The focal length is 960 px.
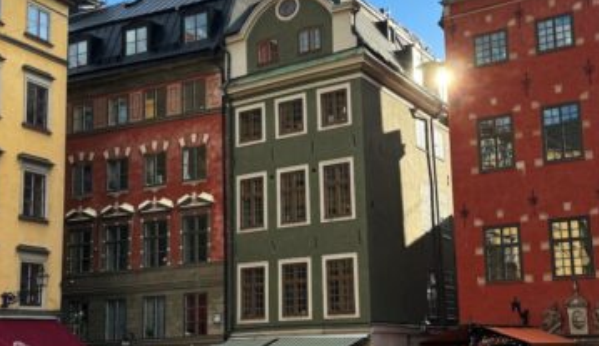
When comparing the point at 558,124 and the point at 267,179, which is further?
the point at 267,179

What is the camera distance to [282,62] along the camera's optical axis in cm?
3547

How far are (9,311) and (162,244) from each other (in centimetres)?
663

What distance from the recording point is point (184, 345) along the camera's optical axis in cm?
3507

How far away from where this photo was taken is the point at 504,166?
2979cm

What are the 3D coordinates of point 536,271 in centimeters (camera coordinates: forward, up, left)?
(2865, -296, -712)

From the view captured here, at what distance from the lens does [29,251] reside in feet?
110

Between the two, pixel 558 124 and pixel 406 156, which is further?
pixel 406 156

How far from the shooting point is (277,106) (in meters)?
35.3

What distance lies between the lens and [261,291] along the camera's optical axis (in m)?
34.3

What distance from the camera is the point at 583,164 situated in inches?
1118

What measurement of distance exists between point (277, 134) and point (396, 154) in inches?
174

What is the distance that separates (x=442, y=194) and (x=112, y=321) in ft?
45.8

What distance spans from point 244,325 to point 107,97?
11470mm

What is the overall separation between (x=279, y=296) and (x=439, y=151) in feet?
33.0

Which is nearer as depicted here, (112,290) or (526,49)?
(526,49)

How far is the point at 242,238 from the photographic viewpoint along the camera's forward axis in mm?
35006

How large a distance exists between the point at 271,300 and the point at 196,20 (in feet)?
39.8

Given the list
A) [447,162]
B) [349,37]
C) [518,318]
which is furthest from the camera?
[447,162]

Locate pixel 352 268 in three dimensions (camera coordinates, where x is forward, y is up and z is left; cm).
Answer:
(3240, -322, -181)

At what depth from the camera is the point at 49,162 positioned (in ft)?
114

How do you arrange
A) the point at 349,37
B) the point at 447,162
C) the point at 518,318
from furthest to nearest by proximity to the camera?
1. the point at 447,162
2. the point at 349,37
3. the point at 518,318

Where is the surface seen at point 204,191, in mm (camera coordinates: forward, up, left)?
(35882, -688, 3554)
